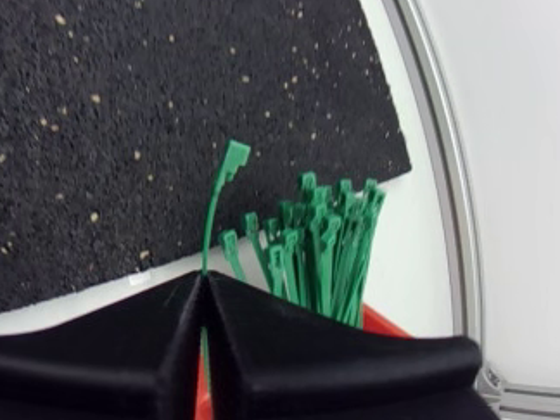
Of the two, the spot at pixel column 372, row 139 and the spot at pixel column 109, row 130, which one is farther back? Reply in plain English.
Checking the spot at pixel column 372, row 139 against the spot at pixel column 109, row 130, the farther from the camera turns out to be the spot at pixel column 372, row 139.

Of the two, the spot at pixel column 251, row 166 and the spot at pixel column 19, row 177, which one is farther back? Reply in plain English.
Checking the spot at pixel column 251, row 166 against the spot at pixel column 19, row 177, the farther from the camera turns out to be the spot at pixel column 251, row 166.

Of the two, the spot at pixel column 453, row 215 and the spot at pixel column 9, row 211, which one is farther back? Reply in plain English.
Checking the spot at pixel column 453, row 215 against the spot at pixel column 9, row 211, the farther from the camera turns out to be the spot at pixel column 453, row 215.

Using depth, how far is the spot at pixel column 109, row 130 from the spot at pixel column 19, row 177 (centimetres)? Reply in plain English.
Taking depth into account, the spot at pixel column 109, row 130 and the spot at pixel column 19, row 177 are 6.1 cm apart.

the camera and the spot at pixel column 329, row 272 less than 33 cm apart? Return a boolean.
true

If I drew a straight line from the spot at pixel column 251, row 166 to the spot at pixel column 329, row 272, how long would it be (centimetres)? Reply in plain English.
As the crow flies, the spot at pixel column 251, row 166 to the spot at pixel column 329, row 272 is 10.5 cm.

